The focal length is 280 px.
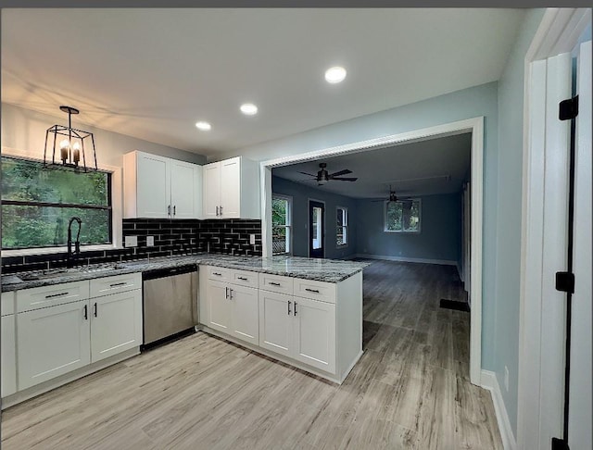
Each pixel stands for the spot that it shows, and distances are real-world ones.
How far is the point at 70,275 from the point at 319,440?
7.61 ft

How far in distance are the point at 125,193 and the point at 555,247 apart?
144 inches

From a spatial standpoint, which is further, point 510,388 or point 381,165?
point 381,165

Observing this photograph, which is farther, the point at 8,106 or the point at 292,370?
the point at 292,370

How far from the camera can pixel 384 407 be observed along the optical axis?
1.99 m

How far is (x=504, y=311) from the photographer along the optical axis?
189cm

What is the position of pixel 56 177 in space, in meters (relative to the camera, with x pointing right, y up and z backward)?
(-2.31, 0.46, -2.71)

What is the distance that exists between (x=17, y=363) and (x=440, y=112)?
12.3ft

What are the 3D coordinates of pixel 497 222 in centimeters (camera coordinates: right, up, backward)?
(152, 2, -212)

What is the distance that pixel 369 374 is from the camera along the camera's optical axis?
2400 mm

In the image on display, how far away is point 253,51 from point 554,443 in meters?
2.61

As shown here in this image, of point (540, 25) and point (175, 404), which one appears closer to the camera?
point (540, 25)

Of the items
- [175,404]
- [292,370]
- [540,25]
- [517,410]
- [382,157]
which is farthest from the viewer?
[382,157]

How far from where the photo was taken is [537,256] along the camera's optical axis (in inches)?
52.8

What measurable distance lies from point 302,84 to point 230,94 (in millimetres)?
609

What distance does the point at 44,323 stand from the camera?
215 cm

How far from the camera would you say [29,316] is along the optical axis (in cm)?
208

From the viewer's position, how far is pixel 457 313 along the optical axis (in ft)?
12.7

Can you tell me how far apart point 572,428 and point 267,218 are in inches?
118

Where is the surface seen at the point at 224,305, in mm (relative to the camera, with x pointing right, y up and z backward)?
(-773, -863, -3023)

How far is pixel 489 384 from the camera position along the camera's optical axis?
7.11ft

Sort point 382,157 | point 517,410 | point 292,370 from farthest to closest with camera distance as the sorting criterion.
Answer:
1. point 382,157
2. point 292,370
3. point 517,410

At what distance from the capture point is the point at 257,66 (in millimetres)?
1910
